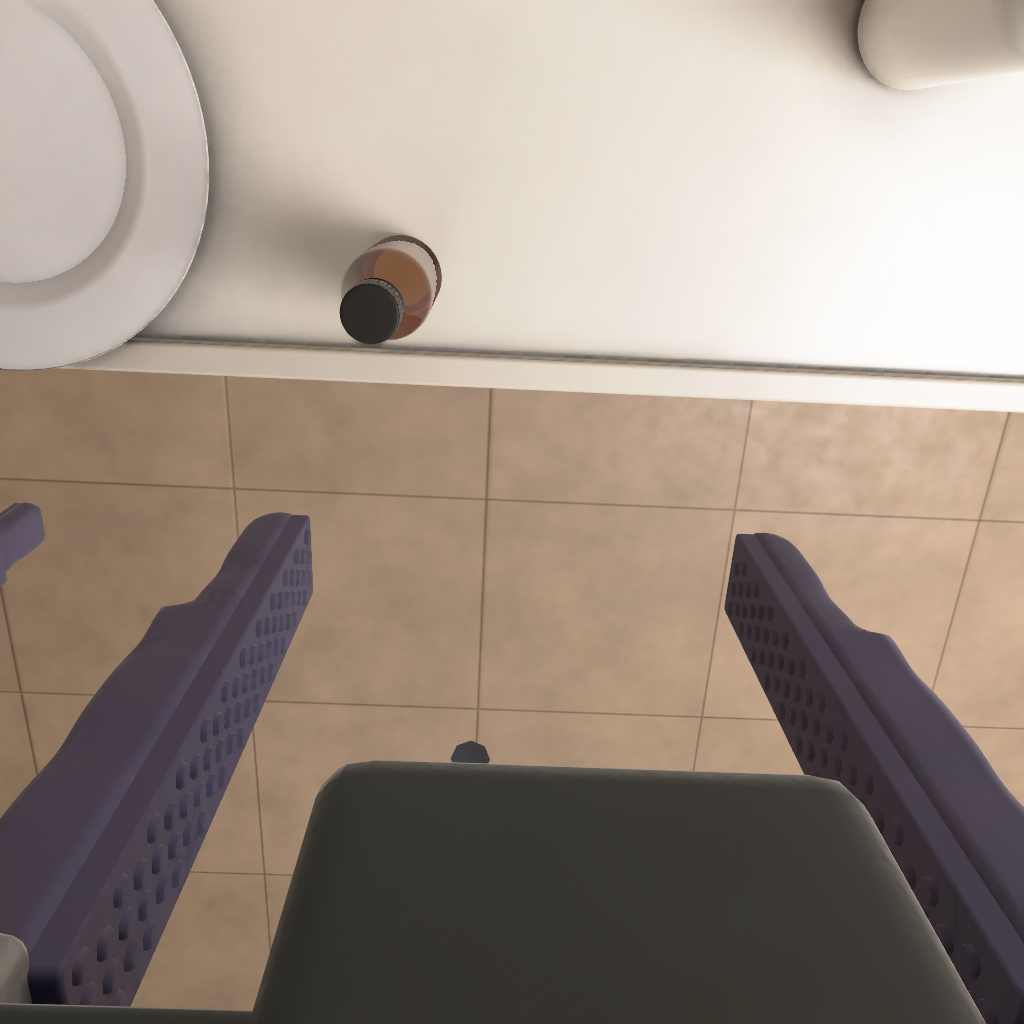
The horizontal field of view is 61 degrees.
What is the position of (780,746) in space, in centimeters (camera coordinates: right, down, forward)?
(54.8, 47.9, 176.3)

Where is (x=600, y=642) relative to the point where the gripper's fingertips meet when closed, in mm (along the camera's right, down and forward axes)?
(169, 242, 1498)

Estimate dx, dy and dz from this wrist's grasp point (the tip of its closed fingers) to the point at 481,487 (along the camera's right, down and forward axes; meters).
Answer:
(-0.056, -0.054, 1.375)

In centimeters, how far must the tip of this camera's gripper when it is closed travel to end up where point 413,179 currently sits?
40.1

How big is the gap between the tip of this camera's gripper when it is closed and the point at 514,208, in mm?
395

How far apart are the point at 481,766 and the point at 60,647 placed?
184.7 cm

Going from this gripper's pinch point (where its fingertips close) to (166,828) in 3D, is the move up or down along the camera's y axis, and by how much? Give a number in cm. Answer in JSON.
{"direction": "down", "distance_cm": 2.5}

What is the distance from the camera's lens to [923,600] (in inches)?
64.45

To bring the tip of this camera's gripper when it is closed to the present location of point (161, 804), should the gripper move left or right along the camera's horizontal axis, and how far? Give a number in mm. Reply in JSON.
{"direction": "left", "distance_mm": 40}

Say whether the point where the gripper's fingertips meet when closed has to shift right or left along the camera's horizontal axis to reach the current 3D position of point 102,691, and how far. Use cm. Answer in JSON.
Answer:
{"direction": "left", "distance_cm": 5.3}

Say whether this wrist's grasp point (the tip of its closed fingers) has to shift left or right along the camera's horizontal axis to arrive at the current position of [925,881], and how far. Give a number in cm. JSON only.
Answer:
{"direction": "right", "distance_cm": 4.1}

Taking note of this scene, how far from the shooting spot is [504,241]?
1.710 feet

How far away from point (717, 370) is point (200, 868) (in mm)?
1779

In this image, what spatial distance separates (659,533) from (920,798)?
1.500m

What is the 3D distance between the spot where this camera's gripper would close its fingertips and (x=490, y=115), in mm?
404

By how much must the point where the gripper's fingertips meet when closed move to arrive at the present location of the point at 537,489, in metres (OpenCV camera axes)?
(0.044, -0.050, 1.377)

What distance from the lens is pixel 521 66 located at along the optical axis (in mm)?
485

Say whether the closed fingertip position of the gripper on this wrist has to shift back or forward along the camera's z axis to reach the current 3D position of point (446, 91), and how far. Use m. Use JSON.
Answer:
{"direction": "forward", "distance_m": 0.322}

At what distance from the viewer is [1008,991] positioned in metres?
0.076

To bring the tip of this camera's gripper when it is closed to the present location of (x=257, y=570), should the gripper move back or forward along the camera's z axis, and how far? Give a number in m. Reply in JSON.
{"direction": "back", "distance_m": 0.028}
